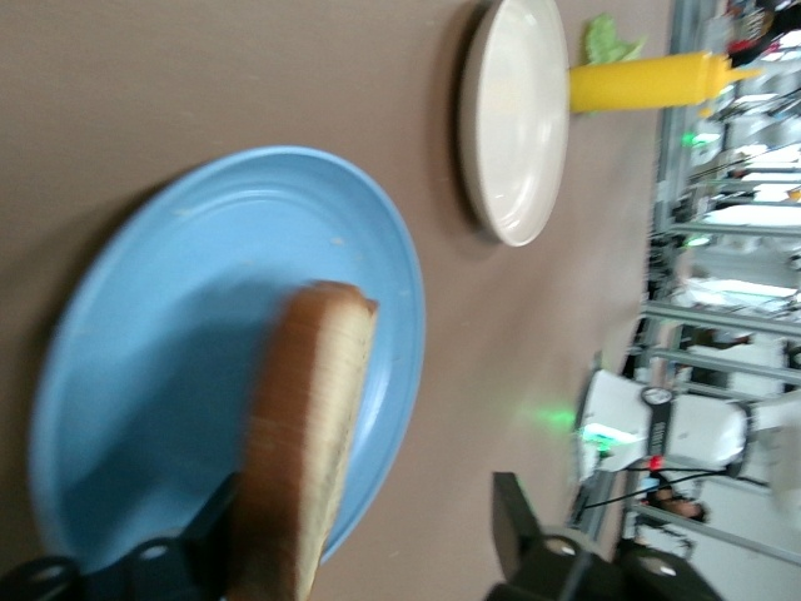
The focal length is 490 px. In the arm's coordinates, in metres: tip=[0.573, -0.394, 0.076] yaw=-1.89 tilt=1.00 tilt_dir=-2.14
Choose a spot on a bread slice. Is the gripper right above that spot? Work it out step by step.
Bread slice: at (304, 412)
Where the gripper would land: (233, 427)
Gap right in the picture ≈ -0.030 m (as if seen from straight overhead; perspective puts the point's pixel right of the landing spot)
Gap up in the picture ≈ 0.045 m
Picture right, in the arm's axes = (cos(yaw), sin(yaw)) = (cos(-1.89), sin(-1.89)) = (-0.314, -0.949)
Picture up, in the arm's axes = (-sin(yaw), cos(yaw)) = (0.949, -0.314)
Move = gap right · picture right + gap up · picture up = -0.030 · (-0.314, -0.949) + 0.045 · (0.949, -0.314) = (0.052, 0.014) m
New position = tip + move = (0.573, -0.394) + (0.052, 0.014) = (0.625, -0.380) m
Length of the move = √(0.052² + 0.014²) = 0.054 m
Lined up (within 0.02 m)? 0.054 ≥ 0.02, so no
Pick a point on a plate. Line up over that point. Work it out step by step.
Plate: at (163, 332)
Where the gripper would land: (233, 427)
Gap right in the picture ≈ -0.022 m
Gap up in the picture ≈ 0.050 m
Picture right, in the arm's axes = (cos(yaw), sin(yaw)) = (cos(-1.89), sin(-1.89)) = (-0.314, -0.949)
Picture up, in the arm's axes = (-sin(yaw), cos(yaw)) = (0.949, -0.314)
Move = gap right · picture right + gap up · picture up = -0.022 · (-0.314, -0.949) + 0.050 · (0.949, -0.314) = (0.054, 0.005) m
New position = tip + move = (0.573, -0.394) + (0.054, 0.005) = (0.627, -0.389) m
Length of the move = √(0.054² + 0.005²) = 0.054 m
Lined up already (within 0.02 m)? 0.054 ≥ 0.02, so no
